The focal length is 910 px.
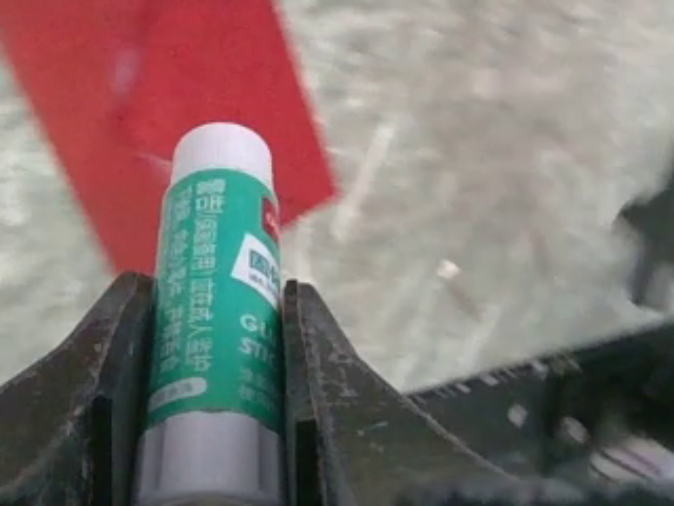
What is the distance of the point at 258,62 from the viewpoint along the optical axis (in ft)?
1.235

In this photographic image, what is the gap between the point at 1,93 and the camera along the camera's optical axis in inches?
12.81

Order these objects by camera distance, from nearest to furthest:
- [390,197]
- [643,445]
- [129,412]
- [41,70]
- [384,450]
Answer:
[384,450]
[129,412]
[41,70]
[390,197]
[643,445]

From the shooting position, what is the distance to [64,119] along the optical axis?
34.0cm

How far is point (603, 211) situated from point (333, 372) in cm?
47.0

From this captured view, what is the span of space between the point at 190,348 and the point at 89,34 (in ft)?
0.804

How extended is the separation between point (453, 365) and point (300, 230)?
148mm

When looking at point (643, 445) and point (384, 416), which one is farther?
point (643, 445)

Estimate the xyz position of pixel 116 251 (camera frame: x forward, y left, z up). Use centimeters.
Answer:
(37.6, 9.3, 0.1)

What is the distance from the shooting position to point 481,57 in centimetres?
44.7

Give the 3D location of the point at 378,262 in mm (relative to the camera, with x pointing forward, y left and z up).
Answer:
(462, -19, -4)

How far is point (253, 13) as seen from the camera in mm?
367

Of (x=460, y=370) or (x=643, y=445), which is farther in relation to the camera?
(x=643, y=445)

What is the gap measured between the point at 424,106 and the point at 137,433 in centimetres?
34.3

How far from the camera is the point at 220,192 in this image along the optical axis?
0.140 m

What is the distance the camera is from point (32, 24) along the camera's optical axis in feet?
1.050

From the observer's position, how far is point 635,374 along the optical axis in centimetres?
60.5
